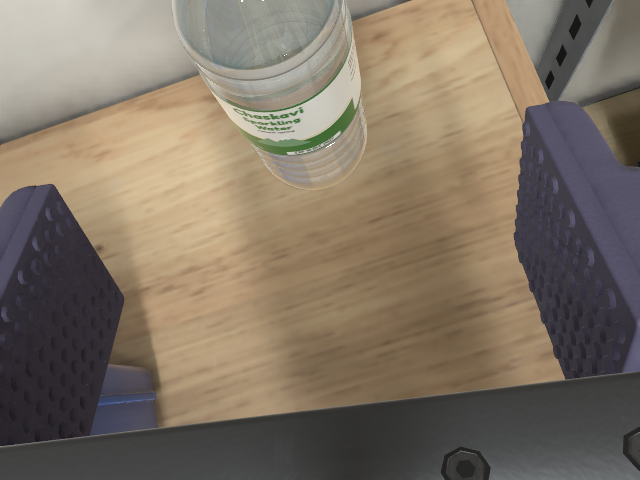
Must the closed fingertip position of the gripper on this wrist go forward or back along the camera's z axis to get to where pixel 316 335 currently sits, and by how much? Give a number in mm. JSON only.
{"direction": "forward", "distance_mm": 192}

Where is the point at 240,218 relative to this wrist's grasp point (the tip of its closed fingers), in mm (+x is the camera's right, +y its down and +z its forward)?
(-41, -7, 213)

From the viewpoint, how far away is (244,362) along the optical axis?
0.33 m

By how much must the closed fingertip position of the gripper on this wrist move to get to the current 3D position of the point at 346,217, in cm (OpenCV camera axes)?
(2.0, -0.7, 20.4)

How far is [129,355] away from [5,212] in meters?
0.23

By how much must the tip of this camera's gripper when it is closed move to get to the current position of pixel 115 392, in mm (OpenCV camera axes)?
(-92, 78, 151)

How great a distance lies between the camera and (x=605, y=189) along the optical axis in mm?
93

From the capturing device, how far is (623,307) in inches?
3.16

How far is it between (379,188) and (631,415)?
0.28 meters

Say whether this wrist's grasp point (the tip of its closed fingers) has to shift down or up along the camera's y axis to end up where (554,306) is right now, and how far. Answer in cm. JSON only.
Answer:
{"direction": "down", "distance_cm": 1.8}

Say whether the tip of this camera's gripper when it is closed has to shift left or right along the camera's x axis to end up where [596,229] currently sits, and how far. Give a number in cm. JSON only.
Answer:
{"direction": "right", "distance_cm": 4.6}

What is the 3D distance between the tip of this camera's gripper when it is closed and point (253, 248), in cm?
21.1

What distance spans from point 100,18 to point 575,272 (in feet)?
0.92

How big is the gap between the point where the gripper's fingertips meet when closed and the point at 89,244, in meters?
0.05

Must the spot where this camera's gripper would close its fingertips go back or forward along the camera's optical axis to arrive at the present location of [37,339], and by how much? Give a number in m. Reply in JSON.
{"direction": "back", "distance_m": 0.023}

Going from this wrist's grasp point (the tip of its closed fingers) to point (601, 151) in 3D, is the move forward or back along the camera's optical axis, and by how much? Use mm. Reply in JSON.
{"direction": "back", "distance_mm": 31}

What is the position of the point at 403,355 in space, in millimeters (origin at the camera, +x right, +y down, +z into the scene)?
(44, 61, 314)

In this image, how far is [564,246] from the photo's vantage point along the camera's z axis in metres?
0.10

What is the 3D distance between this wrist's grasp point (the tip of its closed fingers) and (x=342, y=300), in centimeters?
19.9

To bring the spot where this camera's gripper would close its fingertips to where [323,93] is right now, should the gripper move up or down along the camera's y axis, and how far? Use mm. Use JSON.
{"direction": "up", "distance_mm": 52}
